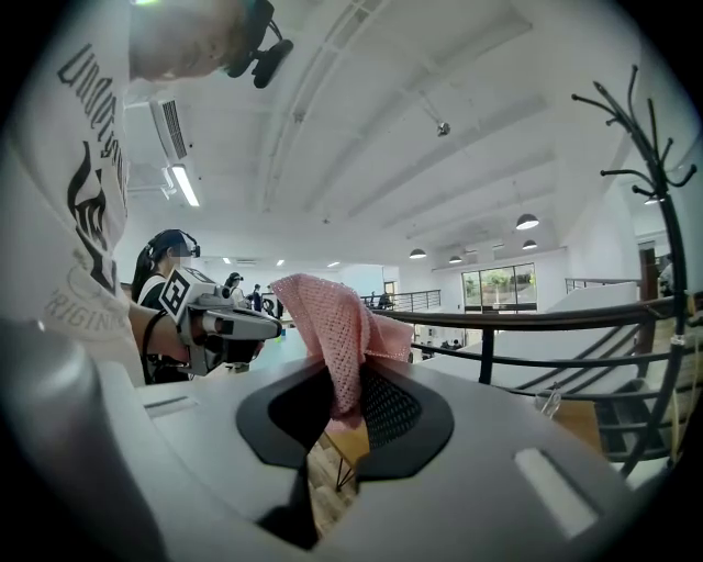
**Question:** How far is the pink cloth at (x=328, y=319) from me, looking through this camera, in m?
**Answer:** Estimated at 0.10 m.

**Question:** How far away does point (x=461, y=199) sit from the point where this was shot, in m?
**Answer:** 3.92 m from the camera.

**Question:** How far away does point (x=493, y=195) sit from the point where this was shot, in m?
**Answer:** About 3.46 m.

**Question:** Let me know the depth of point (x=379, y=283). Report lengths in m.
**Answer:** Approximately 6.36 m.

